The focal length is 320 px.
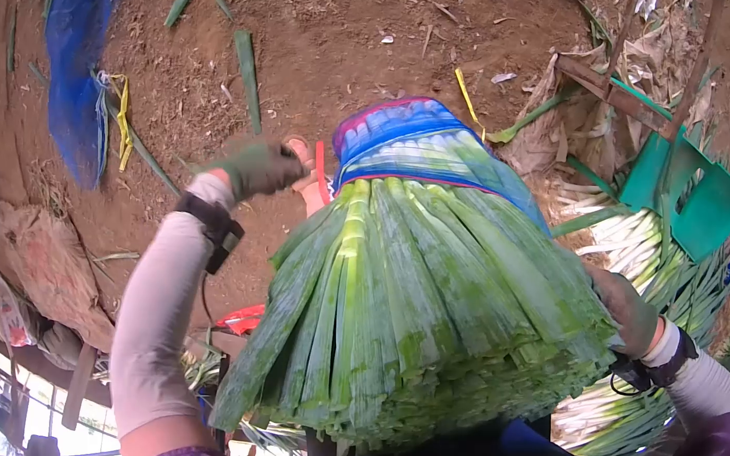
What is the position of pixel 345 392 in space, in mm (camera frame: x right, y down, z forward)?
(-15, 122, 216)

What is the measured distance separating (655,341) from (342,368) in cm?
30.4

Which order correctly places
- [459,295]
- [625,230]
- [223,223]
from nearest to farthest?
[459,295] < [223,223] < [625,230]

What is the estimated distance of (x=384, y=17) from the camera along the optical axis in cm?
55.9

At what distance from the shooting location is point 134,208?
85.2 centimetres

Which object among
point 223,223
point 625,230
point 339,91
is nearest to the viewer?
point 223,223

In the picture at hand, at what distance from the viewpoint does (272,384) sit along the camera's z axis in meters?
0.24

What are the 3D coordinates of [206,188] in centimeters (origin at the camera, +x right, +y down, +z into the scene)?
(-16.2, -3.9, 29.8)

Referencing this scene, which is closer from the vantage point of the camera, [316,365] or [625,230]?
[316,365]

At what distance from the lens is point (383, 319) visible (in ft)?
0.83

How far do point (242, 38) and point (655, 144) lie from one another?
3.311 ft

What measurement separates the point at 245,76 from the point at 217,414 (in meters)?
0.66

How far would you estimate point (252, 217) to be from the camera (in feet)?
2.91

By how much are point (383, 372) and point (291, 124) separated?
630 mm

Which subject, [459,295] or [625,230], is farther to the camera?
[625,230]

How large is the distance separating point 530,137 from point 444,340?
806 millimetres

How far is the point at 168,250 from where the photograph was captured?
263 mm

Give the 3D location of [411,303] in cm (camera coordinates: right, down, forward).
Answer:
(3.1, 5.1, 21.2)

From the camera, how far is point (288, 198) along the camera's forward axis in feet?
2.85

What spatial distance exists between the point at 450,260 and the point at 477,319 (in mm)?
59

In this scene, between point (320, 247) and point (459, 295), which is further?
point (320, 247)

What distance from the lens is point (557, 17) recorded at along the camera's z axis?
557mm

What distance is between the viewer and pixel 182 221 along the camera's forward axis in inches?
10.79
